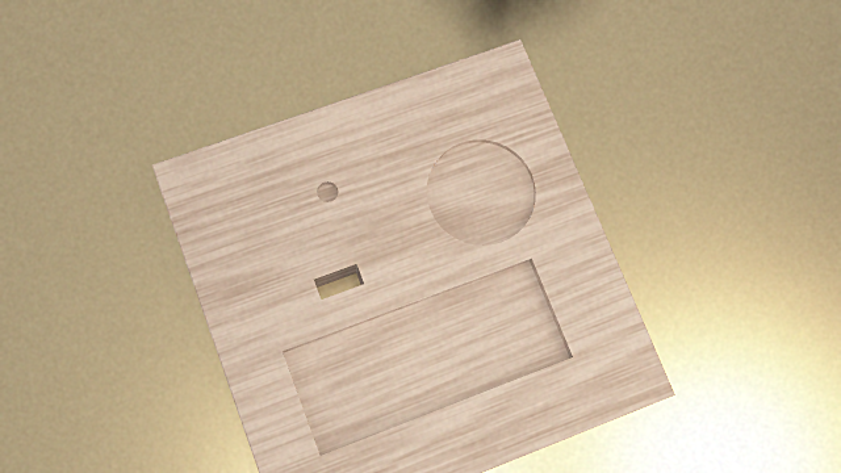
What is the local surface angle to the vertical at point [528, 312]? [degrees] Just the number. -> 90
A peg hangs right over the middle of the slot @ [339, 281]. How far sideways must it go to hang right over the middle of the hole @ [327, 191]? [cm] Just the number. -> 4
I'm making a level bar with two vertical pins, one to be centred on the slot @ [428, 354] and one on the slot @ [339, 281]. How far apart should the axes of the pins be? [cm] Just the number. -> 4
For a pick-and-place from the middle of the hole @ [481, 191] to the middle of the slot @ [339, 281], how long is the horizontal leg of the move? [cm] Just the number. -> 7
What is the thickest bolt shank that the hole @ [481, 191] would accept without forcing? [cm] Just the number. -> 4
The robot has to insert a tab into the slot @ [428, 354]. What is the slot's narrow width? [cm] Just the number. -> 4
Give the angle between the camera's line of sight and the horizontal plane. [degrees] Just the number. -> 76
